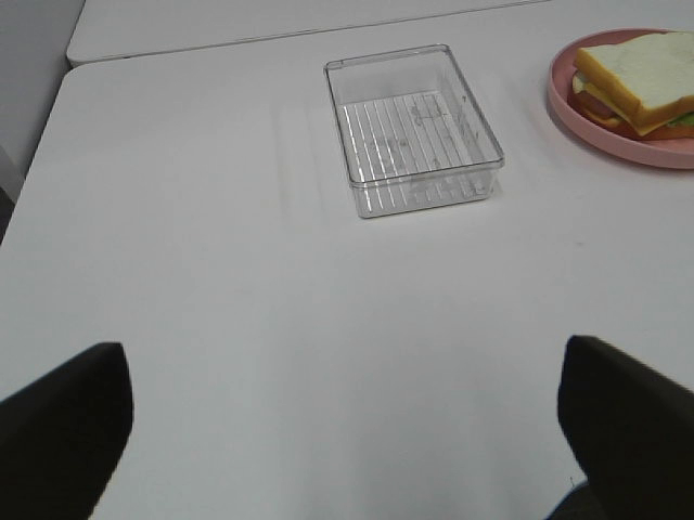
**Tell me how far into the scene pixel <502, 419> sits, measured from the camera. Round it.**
0.36m

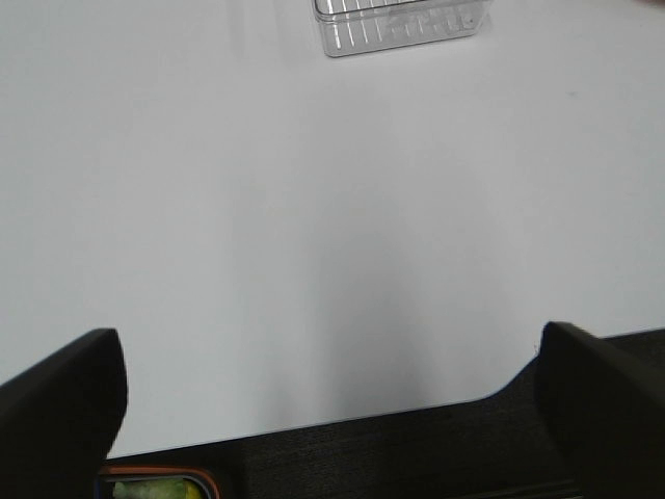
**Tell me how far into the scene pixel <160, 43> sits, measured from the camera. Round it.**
0.41m

